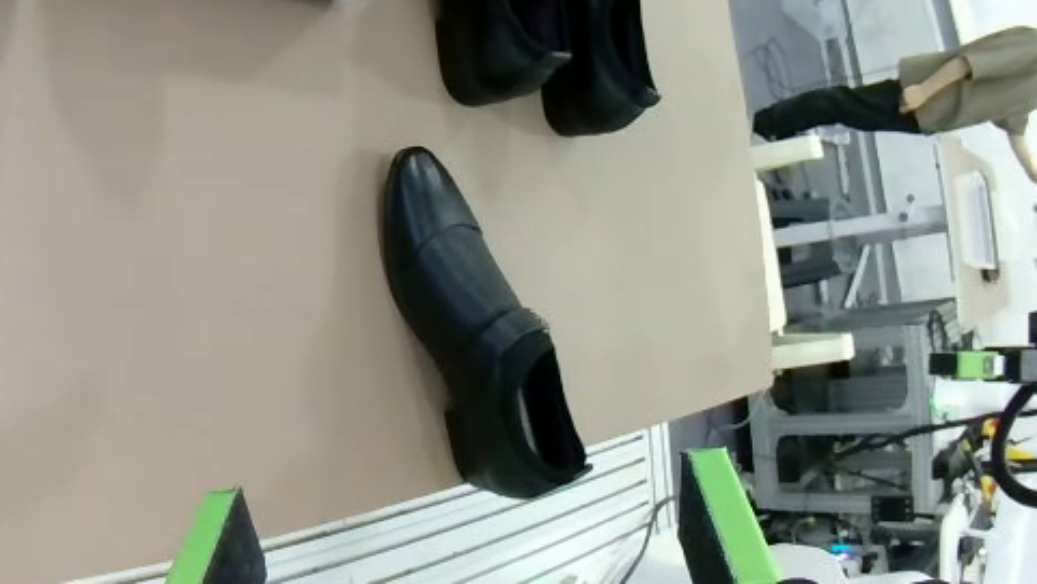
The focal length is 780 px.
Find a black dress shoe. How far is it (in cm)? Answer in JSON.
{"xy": [518, 449], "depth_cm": 53.3}
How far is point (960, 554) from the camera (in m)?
2.119
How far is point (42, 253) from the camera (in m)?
0.403
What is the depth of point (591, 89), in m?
0.667
